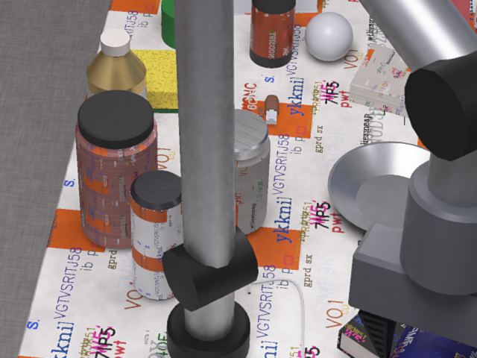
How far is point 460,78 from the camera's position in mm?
865

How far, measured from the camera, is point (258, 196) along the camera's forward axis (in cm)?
147.3

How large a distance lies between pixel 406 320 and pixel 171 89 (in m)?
0.67

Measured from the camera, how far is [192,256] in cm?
129.0

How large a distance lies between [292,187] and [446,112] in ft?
2.27

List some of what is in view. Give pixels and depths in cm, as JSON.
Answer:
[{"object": "ball", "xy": [329, 36], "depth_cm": 167.3}]

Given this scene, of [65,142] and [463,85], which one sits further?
[65,142]

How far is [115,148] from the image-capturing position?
1.39 meters

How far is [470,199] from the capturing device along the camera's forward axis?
0.92 metres

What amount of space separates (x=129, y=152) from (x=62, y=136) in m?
1.19

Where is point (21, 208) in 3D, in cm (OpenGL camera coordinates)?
(-36.0, -4.9, -243.5)

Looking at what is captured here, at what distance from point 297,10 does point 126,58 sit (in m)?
0.34

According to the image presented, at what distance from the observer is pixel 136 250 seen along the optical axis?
1.40 metres

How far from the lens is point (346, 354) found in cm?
139.8

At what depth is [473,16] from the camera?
1782 mm

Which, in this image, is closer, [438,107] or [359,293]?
[438,107]

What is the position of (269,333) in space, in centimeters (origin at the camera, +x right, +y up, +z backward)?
(3.0, -14.9, -141.4)

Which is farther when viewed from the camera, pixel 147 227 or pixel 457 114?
pixel 147 227
